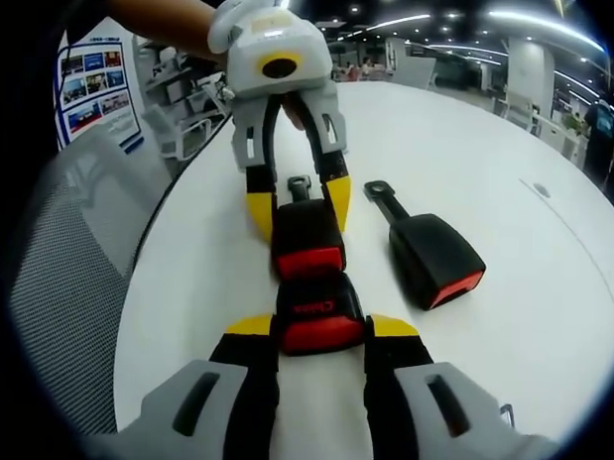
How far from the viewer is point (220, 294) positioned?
150mm

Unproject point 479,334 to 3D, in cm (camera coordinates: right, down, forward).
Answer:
(11.4, 7.1, 9.1)

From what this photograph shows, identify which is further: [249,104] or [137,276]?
[137,276]

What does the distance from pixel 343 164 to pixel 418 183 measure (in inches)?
4.58

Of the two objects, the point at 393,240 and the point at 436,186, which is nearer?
the point at 393,240

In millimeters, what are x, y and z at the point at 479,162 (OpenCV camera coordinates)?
(294, -116, 255)

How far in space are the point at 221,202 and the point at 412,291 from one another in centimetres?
23.2

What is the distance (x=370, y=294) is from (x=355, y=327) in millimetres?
37

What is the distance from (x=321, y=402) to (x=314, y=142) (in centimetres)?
18.6

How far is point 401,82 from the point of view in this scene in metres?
1.167

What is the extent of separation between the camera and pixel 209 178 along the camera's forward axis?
1.034ft

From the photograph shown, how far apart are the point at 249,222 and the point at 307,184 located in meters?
0.078

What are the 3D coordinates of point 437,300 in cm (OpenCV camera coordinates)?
(8.1, 4.4, 10.7)

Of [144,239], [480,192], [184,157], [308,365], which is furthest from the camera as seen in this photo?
[184,157]

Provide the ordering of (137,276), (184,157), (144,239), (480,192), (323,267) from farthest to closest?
(184,157)
(144,239)
(480,192)
(137,276)
(323,267)

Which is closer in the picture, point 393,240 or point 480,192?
point 393,240

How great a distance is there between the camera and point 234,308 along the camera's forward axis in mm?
140

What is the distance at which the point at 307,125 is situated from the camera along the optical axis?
0.161 metres

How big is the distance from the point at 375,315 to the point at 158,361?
0.159 metres

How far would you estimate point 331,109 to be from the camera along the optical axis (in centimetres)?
15.2

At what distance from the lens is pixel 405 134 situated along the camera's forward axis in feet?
1.168

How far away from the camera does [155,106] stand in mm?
1089

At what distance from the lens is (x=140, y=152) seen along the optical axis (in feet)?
4.363
